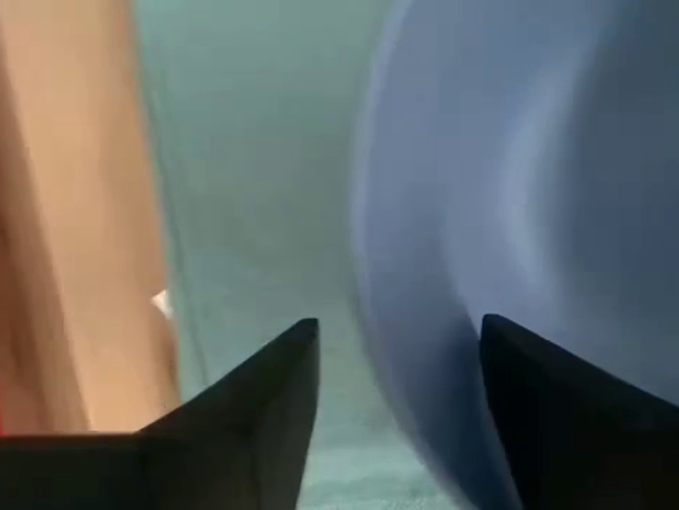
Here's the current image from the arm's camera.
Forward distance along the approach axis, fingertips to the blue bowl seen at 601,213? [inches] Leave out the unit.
0.9

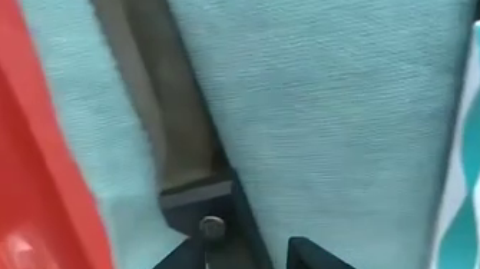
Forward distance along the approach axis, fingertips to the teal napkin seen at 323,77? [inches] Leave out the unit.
0.8

